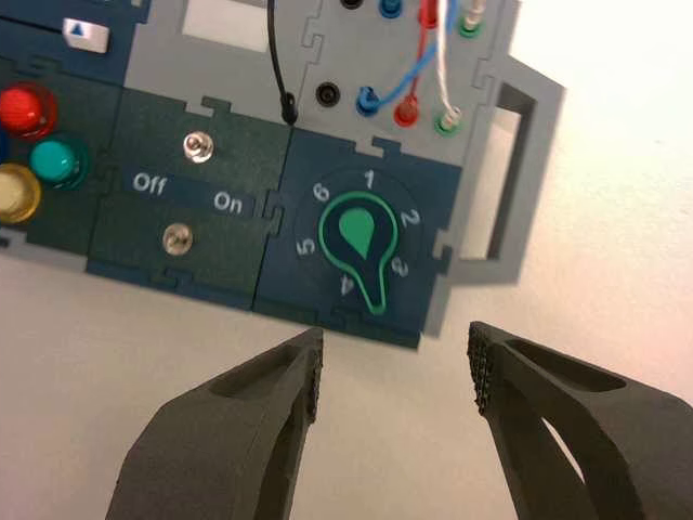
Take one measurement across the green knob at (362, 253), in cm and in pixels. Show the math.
Actual span ≈ 3.6 cm
Edge pixels: (325, 253), (393, 253)
Apparent span = 393 - 325 = 68 px
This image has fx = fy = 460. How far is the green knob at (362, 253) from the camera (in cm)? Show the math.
Distance = focal length × actual span / apparent span = 460 × 3.6 / 68 = 24.4 cm
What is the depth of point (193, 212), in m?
0.264
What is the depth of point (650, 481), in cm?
7.0
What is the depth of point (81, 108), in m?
0.261
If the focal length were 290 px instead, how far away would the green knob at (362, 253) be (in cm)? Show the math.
Distance = focal length × actual span / apparent span = 290 × 3.6 / 68 = 15.4 cm
